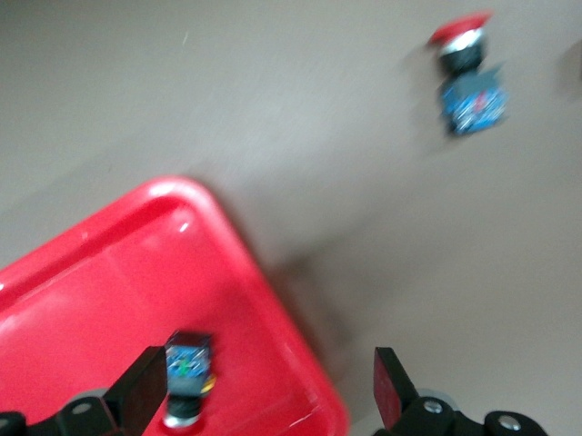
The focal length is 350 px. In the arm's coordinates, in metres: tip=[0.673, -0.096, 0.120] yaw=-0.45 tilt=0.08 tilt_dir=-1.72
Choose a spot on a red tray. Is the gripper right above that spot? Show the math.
Red tray: at (91, 282)
Where the gripper would land: (277, 268)
Error right in the image ≈ -0.156 m
Error up in the image ≈ -0.006 m
Image right, in the arm's axes = (cos(yaw), sin(yaw)) = (cos(-0.45), sin(-0.45)) = (0.900, -0.435)
Image up, in the arm's axes = (-sin(yaw), cos(yaw)) = (0.435, 0.900)
Move = error right * image right + error up * image up = -0.156 * (0.900, -0.435) + (-0.006) * (0.435, 0.900) = (-0.143, 0.062) m
Goal = tip + move = (0.673, -0.096) + (-0.143, 0.062) = (0.530, -0.034) m
Distance to move = sqrt((-0.143)^2 + 0.062^2) = 0.156 m
Lined up (within 0.02 m)? 0.156 >= 0.02, so no
